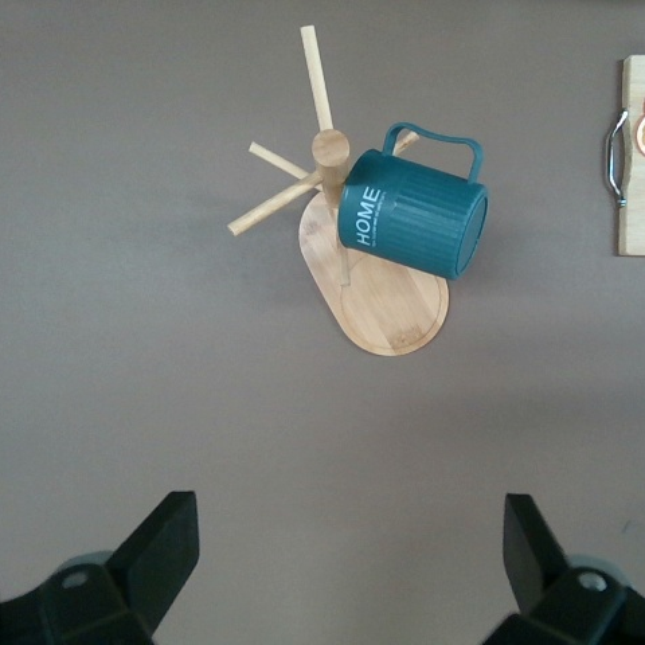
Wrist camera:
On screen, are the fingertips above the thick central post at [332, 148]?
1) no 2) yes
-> 1
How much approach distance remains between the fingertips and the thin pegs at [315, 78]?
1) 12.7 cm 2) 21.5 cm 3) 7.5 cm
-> 2
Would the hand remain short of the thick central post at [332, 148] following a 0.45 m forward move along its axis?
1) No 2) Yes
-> 1
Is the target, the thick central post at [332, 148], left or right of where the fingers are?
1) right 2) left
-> 2
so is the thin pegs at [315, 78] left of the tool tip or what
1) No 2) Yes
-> 2
